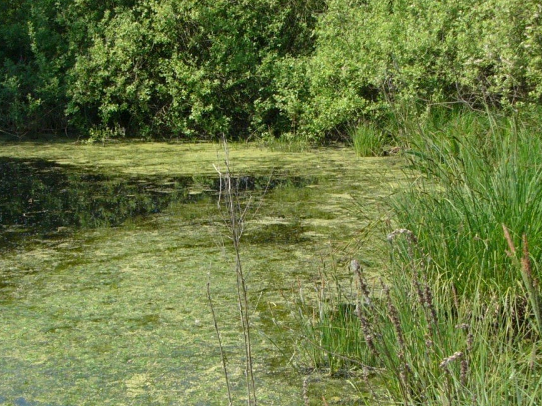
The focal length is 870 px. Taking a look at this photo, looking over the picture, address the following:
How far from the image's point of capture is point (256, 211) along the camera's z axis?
584 cm

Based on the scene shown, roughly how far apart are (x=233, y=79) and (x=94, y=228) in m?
5.25

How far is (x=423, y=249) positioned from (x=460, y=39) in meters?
4.24

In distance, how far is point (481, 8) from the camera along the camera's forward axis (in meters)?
6.87

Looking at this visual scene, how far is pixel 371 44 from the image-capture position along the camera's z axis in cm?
878

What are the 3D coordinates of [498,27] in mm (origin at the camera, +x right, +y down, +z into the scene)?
(1618, -1249, 6281)

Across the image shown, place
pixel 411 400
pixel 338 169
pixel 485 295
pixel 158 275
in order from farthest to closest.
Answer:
1. pixel 338 169
2. pixel 158 275
3. pixel 485 295
4. pixel 411 400

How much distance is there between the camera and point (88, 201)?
6.45m

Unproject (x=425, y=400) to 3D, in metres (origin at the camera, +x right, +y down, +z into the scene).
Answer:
(0.39, 0.50, 2.23)

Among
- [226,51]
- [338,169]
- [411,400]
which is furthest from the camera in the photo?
[226,51]

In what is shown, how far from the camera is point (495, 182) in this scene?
11.0ft

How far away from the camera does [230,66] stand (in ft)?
34.0

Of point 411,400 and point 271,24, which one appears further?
point 271,24

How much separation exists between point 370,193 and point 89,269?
2299 mm

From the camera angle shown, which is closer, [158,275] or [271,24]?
[158,275]

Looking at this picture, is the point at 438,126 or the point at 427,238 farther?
the point at 438,126

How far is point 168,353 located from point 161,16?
7.70 m

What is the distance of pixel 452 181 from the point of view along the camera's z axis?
3.54 m

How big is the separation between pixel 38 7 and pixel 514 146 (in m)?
8.87

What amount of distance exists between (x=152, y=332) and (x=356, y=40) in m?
6.22

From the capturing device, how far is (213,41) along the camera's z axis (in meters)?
10.4

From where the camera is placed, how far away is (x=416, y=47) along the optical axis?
796 centimetres

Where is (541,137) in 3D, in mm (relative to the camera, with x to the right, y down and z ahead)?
(1221, -295, 3994)
